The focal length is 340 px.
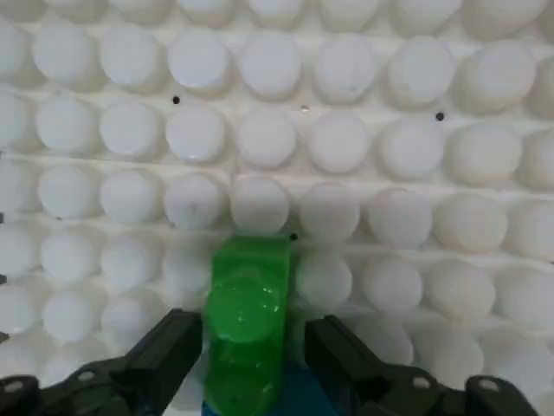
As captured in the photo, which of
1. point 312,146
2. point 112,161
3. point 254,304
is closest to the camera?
point 254,304

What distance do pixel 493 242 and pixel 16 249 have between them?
22.4 cm

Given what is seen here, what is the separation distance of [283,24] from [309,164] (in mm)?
62

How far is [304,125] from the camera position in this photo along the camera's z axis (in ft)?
0.502

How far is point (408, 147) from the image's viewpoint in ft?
0.470

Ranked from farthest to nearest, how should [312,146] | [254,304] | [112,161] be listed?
[112,161] → [312,146] → [254,304]

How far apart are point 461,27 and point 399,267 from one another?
4.16 inches

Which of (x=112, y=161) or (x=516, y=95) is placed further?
(x=112, y=161)

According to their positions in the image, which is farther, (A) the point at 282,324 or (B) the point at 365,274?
(B) the point at 365,274

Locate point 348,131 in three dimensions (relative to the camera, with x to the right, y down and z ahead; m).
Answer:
(0.030, -0.035, 0.144)

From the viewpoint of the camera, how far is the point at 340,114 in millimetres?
144

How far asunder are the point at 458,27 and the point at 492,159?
58 mm

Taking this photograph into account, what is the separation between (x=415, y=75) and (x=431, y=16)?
0.078 ft

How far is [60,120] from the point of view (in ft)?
0.504

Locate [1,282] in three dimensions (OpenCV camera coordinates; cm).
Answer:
(-15.3, 3.9, 18.2)

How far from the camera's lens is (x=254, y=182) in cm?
15.1

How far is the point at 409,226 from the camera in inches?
5.80

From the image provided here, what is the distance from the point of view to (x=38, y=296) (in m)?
0.172

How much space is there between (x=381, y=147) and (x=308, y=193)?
0.123 ft

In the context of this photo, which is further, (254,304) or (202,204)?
(202,204)

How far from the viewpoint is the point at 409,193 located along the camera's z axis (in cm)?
14.6

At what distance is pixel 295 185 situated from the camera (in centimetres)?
15.7

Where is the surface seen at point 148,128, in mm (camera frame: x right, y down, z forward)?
(-60, -38, 151)
